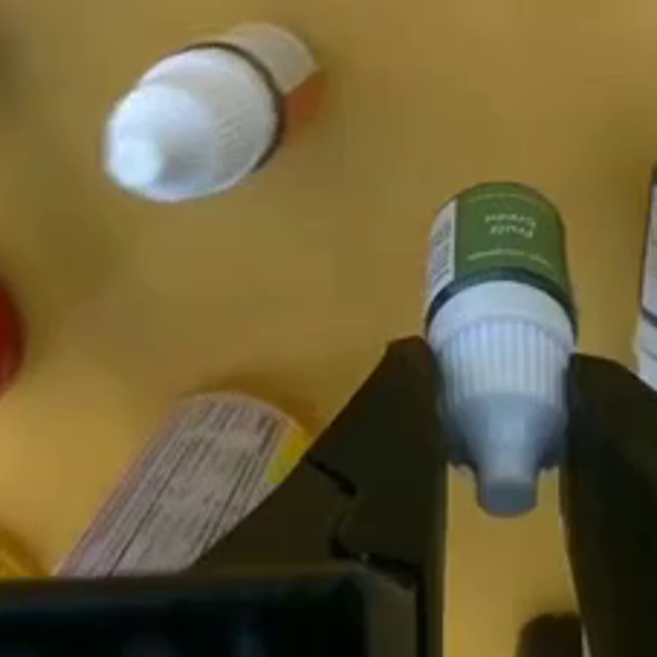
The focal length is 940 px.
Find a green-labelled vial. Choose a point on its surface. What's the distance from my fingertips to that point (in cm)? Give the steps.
Where the fingertips would meet: pixel (515, 389), depth ~ 11.0 cm
Green-labelled vial: pixel (502, 287), depth ~ 10.4 cm
Ahead = object depth - fingertip depth = 10.4 - 11.0 = -0.6 cm
Right of the fingertips ~ -0.2 cm
Down from the fingertips ~ -1.2 cm
Total distance = sqrt(ahead**2 + right**2 + down**2) = sqrt((-0.6)**2 + (-0.2)**2 + (-1.2)**2) = 1.4 cm
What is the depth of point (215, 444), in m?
0.151
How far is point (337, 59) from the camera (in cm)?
14.8
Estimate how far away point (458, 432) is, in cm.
9.5
